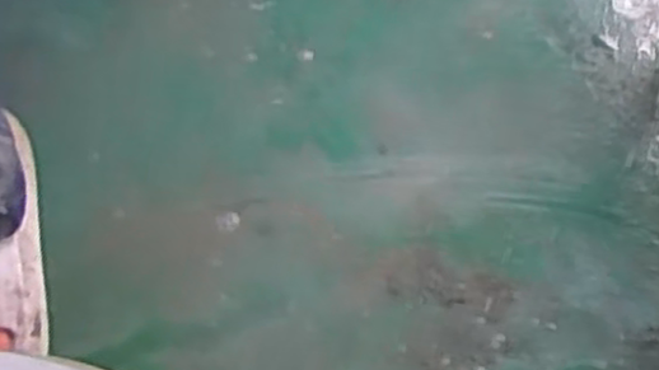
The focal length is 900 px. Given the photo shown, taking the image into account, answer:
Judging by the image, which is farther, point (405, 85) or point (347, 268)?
point (405, 85)

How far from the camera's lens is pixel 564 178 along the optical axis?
2.515ft

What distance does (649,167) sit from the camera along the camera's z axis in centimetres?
77.8

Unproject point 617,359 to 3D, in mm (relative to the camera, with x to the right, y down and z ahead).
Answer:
(229, 139, 691)

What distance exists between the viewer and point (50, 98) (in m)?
0.793

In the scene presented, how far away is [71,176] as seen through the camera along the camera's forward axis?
0.769 meters

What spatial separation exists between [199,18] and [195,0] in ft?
0.080

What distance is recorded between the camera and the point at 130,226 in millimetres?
760

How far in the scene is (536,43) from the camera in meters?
0.845

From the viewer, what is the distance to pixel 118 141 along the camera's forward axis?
0.792 meters

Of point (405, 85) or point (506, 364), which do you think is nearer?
point (506, 364)

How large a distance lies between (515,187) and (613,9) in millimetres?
240

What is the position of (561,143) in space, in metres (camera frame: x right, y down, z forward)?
(0.207, -0.038, 0.784)

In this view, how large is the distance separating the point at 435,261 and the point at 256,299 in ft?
0.489

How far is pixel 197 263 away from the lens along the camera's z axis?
73.9 cm

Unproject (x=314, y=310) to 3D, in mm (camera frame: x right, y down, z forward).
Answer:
(-11, 100, 714)

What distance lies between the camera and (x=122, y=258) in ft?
2.445

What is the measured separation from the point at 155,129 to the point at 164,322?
17.9 cm

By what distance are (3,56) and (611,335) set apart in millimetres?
562

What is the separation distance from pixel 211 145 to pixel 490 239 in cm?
25.4
